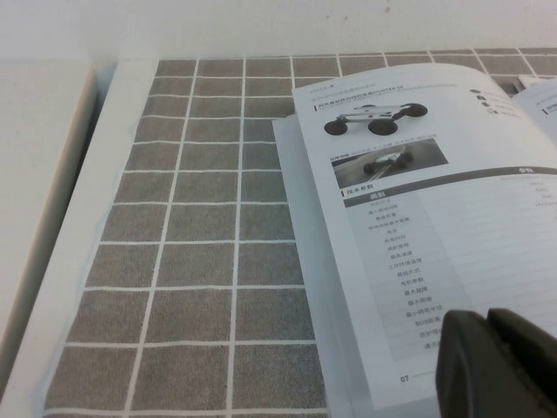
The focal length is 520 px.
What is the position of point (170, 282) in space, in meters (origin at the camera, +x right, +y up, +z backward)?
(-0.065, -0.042, -0.328)

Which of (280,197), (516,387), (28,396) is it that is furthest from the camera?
(280,197)

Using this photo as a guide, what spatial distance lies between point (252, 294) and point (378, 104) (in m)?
0.192

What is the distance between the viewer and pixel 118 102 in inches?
19.63

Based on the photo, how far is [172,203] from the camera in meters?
0.386

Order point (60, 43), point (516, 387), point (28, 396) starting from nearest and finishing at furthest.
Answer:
point (516, 387) → point (28, 396) → point (60, 43)

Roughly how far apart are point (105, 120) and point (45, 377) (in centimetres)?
26.2

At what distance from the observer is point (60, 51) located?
55.4 centimetres

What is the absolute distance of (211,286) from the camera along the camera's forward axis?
0.325 m

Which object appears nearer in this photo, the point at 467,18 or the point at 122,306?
the point at 122,306

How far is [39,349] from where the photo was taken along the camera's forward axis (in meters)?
0.291

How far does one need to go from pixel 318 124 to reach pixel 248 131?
7.8 centimetres

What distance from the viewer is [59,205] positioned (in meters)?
0.401

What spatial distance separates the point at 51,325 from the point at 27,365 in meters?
0.027

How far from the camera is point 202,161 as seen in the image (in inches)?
16.81

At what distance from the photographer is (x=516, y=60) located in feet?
1.902

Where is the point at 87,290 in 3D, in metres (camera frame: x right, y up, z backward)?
(-0.115, -0.046, -0.323)

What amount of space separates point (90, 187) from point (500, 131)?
30.2 centimetres

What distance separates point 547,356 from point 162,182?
13.67 inches

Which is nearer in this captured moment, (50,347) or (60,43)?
(50,347)

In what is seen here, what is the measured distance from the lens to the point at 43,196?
394 mm

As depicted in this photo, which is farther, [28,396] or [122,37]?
[122,37]

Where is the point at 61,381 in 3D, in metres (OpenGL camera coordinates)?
(-0.111, -0.086, -0.276)
